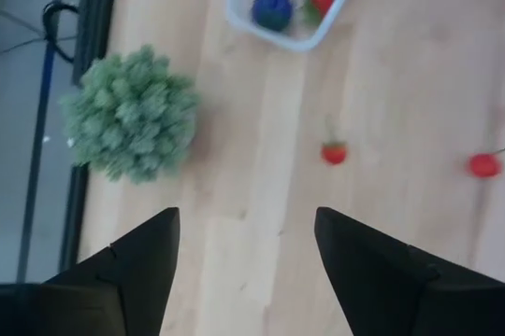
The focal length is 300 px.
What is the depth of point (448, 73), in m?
0.316
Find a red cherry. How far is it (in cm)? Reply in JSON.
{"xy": [484, 164], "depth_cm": 28.7}
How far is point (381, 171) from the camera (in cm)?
33.4
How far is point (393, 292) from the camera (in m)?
0.065
